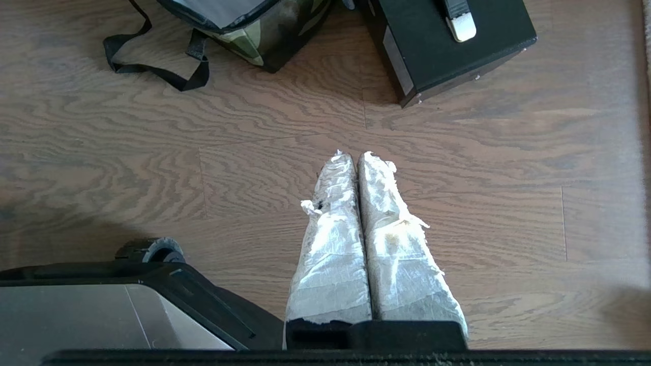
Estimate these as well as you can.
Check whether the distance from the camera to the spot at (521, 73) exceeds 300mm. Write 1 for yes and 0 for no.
1

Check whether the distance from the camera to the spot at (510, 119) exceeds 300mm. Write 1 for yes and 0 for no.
1

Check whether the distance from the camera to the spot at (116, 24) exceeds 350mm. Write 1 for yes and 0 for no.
1

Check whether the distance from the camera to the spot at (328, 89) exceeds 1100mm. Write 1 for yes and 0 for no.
0

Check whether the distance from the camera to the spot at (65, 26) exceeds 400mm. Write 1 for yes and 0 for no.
1

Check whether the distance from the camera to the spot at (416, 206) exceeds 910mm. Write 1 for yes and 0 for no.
0

